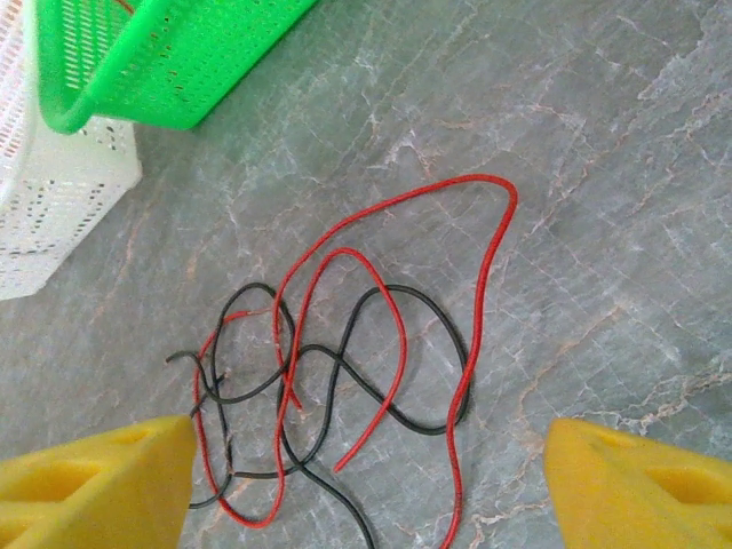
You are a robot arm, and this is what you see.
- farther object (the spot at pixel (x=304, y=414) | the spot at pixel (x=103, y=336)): The spot at pixel (x=103, y=336)
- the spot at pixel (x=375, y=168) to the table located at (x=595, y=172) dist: 0.118 m
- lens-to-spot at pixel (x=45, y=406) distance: 0.506 m
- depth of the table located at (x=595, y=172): 0.189 m
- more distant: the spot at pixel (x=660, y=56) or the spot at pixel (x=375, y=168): The spot at pixel (x=375, y=168)
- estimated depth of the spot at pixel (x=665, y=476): 0.071 m
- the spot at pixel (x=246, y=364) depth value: 0.307 m
